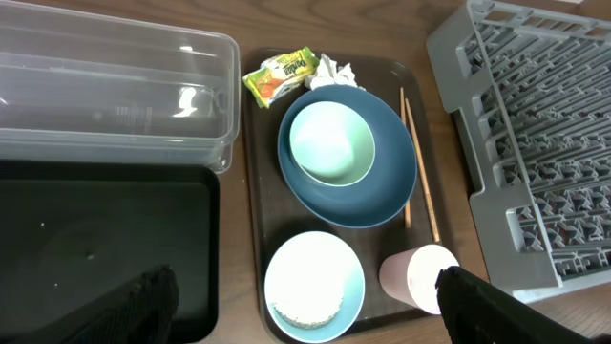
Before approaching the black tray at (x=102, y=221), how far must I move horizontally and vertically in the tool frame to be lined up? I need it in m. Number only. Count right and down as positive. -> -0.230, 0.129
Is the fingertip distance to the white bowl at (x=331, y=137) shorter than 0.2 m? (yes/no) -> No
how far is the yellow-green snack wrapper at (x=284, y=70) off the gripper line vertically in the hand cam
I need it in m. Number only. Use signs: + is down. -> -0.007
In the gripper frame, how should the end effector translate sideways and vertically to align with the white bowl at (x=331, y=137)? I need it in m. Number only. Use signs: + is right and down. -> 0.035, 0.081
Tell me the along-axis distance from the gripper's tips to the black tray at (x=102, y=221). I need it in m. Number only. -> 0.214
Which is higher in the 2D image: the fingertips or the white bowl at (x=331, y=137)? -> The white bowl at (x=331, y=137)
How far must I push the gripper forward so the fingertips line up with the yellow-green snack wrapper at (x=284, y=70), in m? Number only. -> 0.402
